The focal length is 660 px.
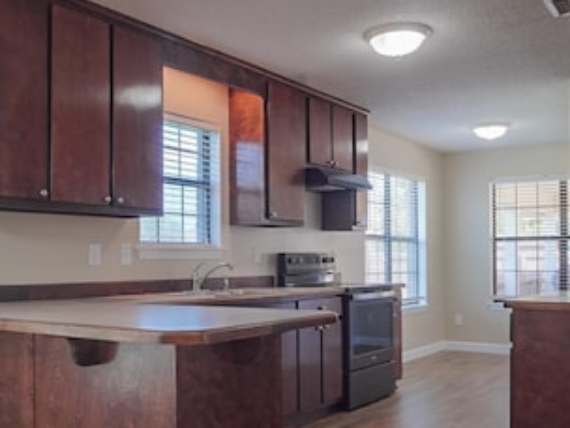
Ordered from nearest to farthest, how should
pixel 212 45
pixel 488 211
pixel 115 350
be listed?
pixel 115 350
pixel 212 45
pixel 488 211

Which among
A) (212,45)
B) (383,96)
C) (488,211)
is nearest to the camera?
(212,45)

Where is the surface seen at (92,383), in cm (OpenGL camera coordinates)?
(-65, -58, -217)

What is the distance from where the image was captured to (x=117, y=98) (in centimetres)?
338

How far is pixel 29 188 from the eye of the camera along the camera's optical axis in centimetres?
291

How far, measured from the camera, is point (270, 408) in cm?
240

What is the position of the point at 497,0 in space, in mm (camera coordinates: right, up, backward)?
(1050, 1050, -3447)

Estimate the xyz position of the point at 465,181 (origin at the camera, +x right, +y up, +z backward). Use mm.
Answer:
(2128, 372, -8023)

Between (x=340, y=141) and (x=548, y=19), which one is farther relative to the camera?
(x=340, y=141)

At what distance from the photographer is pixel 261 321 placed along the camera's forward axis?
1964mm

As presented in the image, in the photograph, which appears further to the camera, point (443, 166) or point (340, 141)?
point (443, 166)

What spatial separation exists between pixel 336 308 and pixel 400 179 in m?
2.88

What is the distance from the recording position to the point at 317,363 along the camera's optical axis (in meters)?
4.37

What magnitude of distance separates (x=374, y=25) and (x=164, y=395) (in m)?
2.51

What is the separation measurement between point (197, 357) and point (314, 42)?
8.12 feet

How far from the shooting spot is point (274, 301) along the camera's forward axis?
13.1ft

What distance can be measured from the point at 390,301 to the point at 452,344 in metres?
2.97

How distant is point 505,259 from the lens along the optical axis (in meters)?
7.78

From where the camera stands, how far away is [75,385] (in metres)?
2.22

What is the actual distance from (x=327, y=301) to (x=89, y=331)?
2.81 metres

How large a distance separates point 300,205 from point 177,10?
192cm

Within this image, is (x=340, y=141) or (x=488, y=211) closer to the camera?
(x=340, y=141)

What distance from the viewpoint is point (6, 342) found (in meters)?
2.48
